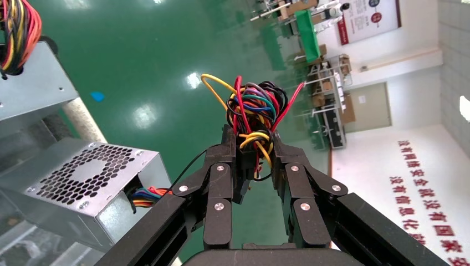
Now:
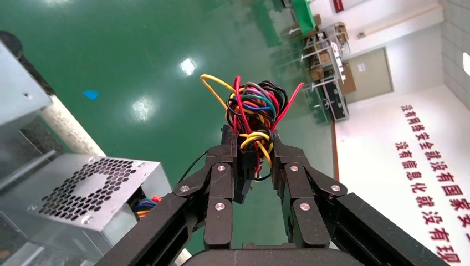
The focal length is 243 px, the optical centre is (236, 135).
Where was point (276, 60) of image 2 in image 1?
[280, 83]
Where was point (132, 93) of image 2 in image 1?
[136, 99]
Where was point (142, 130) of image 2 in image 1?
[141, 136]
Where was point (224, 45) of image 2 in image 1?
[231, 64]
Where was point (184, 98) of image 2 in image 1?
[186, 110]
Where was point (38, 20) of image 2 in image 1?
[60, 23]
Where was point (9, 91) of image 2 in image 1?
[49, 84]
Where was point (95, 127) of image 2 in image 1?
hidden
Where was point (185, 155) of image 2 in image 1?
[180, 165]
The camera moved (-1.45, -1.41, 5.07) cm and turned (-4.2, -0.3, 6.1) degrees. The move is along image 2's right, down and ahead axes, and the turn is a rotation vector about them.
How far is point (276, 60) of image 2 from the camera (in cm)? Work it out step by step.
Match in image 1: (280, 83)
Lens distortion: small
Corrected for the turn = (280, 83) rotated by (4.2, 0.3, -6.1) degrees = (275, 59)
Disparity in x = 275 - 276 = -1 px, too small to triangulate
Depth by eye ≈ 469.5 cm
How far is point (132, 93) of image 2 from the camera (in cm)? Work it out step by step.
Match in image 1: (136, 99)
Lens distortion: small
Corrected for the turn = (136, 99) rotated by (4.2, 0.3, -6.1) degrees = (132, 92)
Disparity in y = 92 - 93 = -1 px, too small to triangulate
Depth by eye ≈ 158.8 cm
